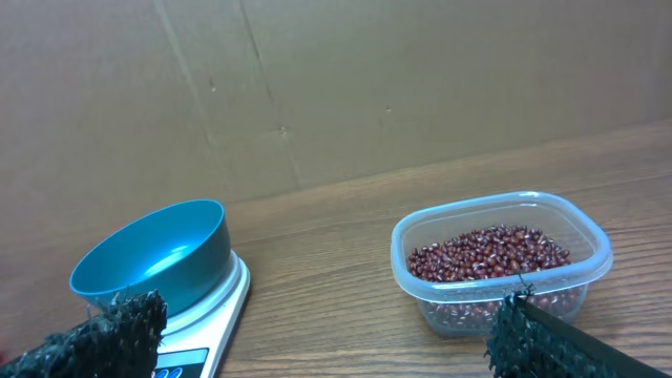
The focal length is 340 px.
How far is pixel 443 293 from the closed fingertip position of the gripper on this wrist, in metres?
0.17

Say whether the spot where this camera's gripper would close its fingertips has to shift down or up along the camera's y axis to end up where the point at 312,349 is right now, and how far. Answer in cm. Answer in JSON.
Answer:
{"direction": "down", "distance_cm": 11.7}

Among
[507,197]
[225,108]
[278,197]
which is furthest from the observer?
[278,197]

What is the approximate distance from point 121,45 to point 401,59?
1.584ft

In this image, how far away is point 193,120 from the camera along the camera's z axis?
0.63m

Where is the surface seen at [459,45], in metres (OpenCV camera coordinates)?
(0.197, -0.222, 0.530)

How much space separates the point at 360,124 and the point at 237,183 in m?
0.27

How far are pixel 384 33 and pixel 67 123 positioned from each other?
2.058 ft

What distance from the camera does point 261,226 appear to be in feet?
1.87

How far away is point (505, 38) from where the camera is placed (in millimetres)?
517

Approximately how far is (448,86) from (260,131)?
33.6 cm

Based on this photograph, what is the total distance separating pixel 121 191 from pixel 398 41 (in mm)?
627

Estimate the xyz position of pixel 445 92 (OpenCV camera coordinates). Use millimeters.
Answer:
(186, -156, 561)

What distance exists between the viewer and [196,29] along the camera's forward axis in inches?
22.18

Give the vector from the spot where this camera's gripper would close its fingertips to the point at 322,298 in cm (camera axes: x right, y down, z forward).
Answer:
(-1.1, 8.8, 28.0)

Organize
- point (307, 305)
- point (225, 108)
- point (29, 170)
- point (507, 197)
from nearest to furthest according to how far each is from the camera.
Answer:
point (507, 197) → point (307, 305) → point (225, 108) → point (29, 170)

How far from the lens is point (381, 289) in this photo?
0.36 m

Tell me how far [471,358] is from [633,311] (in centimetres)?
13.4

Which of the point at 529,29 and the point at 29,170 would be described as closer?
the point at 529,29

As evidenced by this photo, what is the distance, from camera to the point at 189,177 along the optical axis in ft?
2.24

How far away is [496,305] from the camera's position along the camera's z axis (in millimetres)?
246

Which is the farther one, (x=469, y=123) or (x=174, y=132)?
(x=174, y=132)

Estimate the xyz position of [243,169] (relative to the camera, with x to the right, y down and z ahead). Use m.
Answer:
(-0.175, -0.035, 0.662)

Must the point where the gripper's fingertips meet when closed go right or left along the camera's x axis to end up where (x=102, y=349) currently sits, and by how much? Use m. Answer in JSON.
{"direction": "left", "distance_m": 0.047}

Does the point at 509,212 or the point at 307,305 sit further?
the point at 307,305

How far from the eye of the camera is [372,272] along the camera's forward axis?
0.39 metres

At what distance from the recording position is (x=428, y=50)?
538 millimetres
